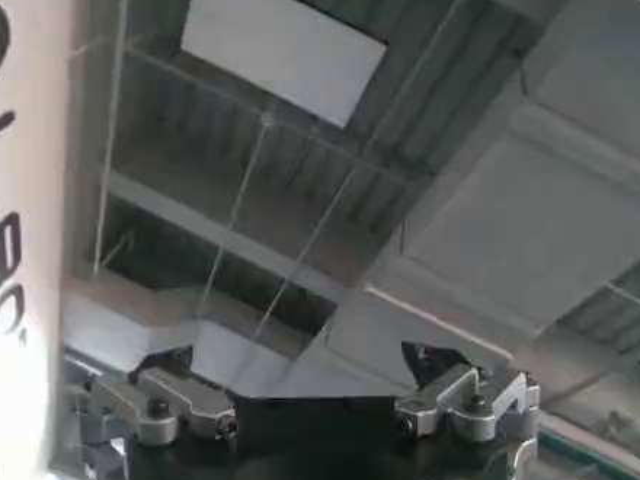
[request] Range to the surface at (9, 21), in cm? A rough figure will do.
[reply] 218 centimetres
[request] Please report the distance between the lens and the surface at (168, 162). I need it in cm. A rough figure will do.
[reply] 417 centimetres
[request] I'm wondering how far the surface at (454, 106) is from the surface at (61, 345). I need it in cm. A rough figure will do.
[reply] 538 centimetres
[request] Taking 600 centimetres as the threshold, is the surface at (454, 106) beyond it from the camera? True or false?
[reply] False
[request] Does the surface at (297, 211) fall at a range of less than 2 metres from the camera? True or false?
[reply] False
